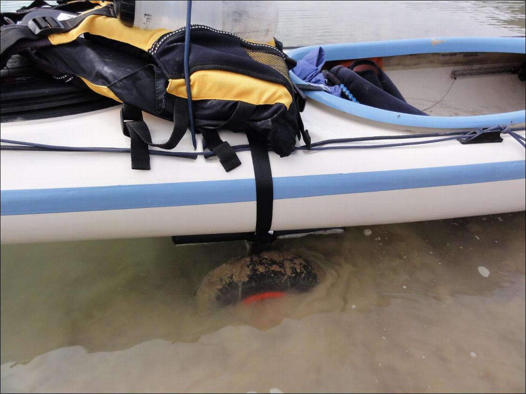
(1) What's the depth to the submerged wheel?
A) 50 centimeters B) 88 centimeters
Solution: B
(2) Distance of the black nylon webbing strap at (262, 189) from the lens?
A) 34 centimeters B) 303 centimeters C) 146 centimeters D) 70 centimeters
Solution: D
(3) Can you tell how far point (347, 290) is from the camera?
A) 232 centimeters B) 56 centimeters C) 144 centimeters D) 89 centimeters
Solution: D
(4) Depth estimate for point (220, 285), please.
A) 87 centimeters B) 361 centimeters C) 178 centimeters D) 43 centimeters
Solution: A
(5) Please tell me the depth of point (64, 120) as seen from the camera.
A) 33 centimeters B) 7 centimeters C) 70 centimeters D) 15 centimeters
Solution: C
